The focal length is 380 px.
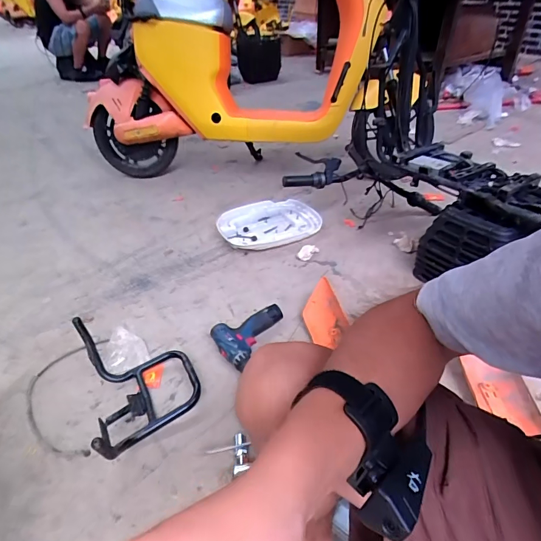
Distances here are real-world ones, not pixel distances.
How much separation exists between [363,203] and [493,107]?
1484 millimetres

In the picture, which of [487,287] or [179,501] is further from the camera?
[179,501]

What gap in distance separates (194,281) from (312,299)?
375 millimetres

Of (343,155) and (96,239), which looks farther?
(343,155)

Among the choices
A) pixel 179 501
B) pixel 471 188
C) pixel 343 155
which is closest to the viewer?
pixel 179 501

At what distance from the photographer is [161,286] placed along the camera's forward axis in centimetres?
115.1

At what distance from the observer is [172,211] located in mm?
1482

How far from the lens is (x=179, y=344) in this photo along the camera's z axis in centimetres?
95.7

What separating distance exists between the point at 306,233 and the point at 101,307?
67.6cm

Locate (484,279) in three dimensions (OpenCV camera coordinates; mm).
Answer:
(157, 7, 282)

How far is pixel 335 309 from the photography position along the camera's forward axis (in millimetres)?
975

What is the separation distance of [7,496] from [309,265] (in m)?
0.886

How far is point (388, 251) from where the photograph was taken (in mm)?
1251

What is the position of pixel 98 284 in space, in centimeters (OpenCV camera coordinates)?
(-51.3, 4.1, 114.9)

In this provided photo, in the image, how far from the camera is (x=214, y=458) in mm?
723

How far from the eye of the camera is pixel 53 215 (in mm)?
1472

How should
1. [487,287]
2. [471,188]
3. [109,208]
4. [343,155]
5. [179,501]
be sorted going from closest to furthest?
[487,287]
[179,501]
[471,188]
[109,208]
[343,155]

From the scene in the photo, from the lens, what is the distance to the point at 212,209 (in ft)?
4.868

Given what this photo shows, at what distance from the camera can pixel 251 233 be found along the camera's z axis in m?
1.333

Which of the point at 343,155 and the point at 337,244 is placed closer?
the point at 337,244

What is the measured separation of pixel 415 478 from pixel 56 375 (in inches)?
34.60

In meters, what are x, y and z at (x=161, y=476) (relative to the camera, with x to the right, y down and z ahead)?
(-0.201, 0.379, 0.708)

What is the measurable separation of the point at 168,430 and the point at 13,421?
32.9 cm
